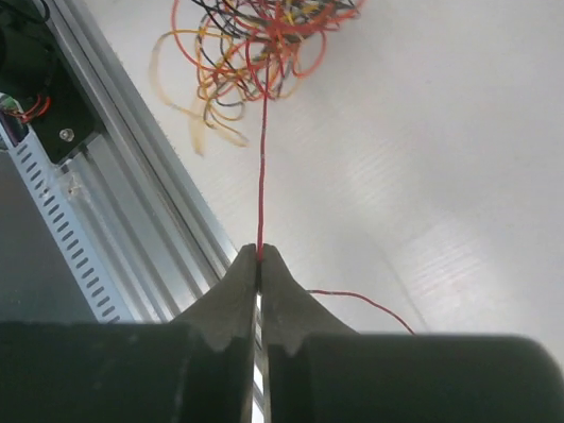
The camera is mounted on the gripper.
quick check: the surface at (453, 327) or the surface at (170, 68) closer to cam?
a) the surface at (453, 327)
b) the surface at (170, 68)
a)
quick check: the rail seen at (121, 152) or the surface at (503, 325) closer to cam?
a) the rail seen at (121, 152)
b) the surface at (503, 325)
b)
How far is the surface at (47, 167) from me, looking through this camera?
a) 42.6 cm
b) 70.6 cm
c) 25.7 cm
a)
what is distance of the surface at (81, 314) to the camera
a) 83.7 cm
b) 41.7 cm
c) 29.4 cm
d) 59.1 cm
b)
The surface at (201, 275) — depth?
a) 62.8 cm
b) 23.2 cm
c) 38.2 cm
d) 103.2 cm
c)
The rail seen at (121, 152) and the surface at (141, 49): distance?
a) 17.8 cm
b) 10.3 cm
b)
